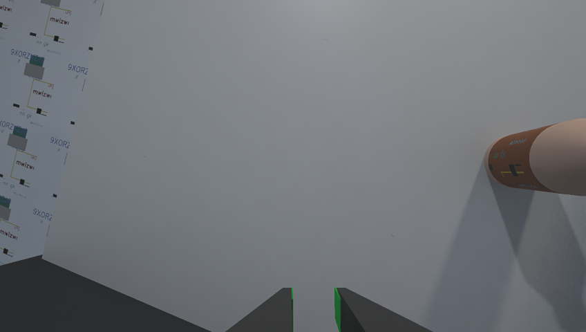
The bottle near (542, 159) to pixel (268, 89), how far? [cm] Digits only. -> 32.6
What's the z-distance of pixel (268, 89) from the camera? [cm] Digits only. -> 47.0
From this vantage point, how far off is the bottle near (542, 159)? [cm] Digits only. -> 27.3
